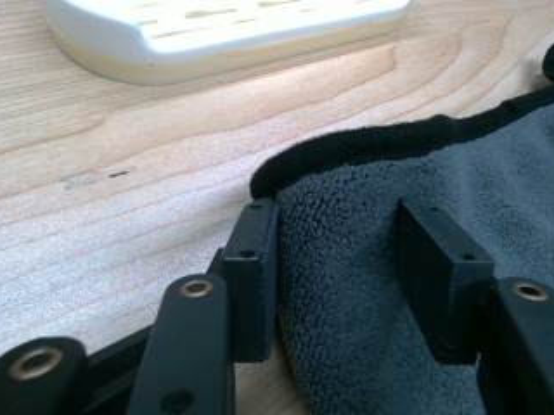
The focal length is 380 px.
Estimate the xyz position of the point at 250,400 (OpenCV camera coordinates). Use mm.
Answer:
(-7, 48, 93)

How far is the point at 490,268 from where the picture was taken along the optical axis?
0.067 metres

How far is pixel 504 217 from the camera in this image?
0.125 meters

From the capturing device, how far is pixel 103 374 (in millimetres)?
60

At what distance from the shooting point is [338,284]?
89 mm

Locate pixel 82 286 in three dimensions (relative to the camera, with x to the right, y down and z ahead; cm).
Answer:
(-4.9, 2.0, 9.9)

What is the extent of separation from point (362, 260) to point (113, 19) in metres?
0.101

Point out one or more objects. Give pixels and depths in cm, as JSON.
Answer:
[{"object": "towel", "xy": [499, 189], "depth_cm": 13.3}]

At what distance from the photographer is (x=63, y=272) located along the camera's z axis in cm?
10.0

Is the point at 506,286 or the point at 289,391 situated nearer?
the point at 506,286

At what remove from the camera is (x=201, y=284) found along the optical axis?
0.227 feet

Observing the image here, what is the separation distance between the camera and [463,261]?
67 mm

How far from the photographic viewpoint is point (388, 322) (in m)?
0.090

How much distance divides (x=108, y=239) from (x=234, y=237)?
0.046 meters

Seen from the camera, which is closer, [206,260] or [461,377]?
[461,377]

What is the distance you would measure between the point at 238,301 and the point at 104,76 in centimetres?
10.3

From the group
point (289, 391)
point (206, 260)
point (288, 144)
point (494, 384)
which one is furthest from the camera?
point (288, 144)

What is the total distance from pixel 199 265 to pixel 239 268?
39 mm
